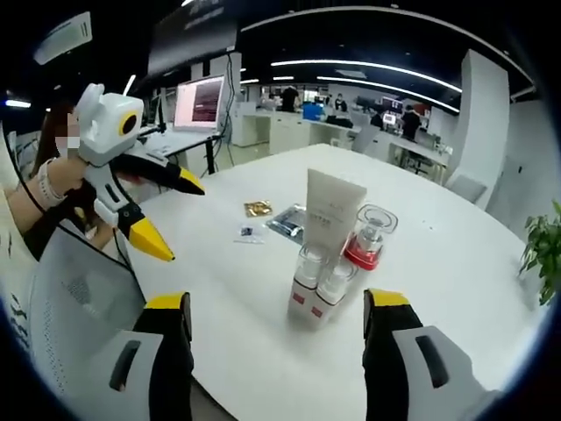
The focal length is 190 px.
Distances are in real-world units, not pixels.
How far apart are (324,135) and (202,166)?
6.136 ft

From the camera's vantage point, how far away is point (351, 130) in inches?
84.79

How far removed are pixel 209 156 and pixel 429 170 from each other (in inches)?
135.14

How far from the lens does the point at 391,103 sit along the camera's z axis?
3.584 m

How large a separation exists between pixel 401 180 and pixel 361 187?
0.778 metres

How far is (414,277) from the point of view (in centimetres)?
27.7

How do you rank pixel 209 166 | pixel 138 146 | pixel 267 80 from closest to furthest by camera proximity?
pixel 138 146 < pixel 209 166 < pixel 267 80

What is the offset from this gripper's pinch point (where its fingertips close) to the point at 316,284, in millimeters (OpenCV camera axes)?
(29, 20, 50)

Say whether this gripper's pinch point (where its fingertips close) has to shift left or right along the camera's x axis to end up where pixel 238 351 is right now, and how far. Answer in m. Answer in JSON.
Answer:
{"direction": "left", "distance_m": 0.060}

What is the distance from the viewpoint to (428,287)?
251mm

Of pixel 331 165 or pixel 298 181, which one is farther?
pixel 331 165

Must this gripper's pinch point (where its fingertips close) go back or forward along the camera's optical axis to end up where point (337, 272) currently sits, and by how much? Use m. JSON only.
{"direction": "forward", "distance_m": 0.029}

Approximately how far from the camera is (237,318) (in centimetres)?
22.4

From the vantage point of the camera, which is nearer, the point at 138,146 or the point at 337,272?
the point at 337,272

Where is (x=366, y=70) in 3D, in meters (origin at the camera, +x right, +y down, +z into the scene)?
(2.383, -3.753, 3.463)

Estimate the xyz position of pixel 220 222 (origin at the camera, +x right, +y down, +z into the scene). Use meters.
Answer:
(-0.130, 0.026, 0.409)

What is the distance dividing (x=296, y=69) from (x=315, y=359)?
18.828 ft

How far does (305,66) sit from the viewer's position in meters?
3.947

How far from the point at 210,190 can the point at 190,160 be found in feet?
5.857

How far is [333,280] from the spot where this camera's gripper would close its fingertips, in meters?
0.051

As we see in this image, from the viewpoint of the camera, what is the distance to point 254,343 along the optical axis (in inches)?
7.65

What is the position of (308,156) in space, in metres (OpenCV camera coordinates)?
(0.148, -0.265, 0.868)

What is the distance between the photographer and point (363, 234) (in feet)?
0.517

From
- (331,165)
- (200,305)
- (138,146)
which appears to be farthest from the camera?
(331,165)

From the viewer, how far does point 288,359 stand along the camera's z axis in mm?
177

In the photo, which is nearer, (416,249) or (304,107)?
(416,249)

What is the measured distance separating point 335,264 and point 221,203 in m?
0.380
